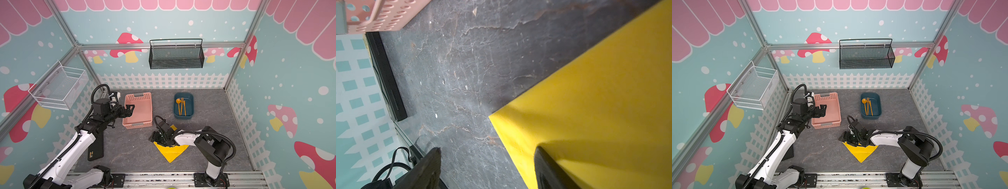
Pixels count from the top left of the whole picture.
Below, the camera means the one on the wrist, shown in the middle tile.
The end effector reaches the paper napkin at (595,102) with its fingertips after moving 5.5 centimeters to the right, 5.1 centimeters up and 0.9 centimeters back.
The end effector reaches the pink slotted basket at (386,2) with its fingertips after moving 8.9 centimeters to the left, 9.6 centimeters up and 7.3 centimeters forward.
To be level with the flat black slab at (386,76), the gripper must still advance 24.6 centimeters.
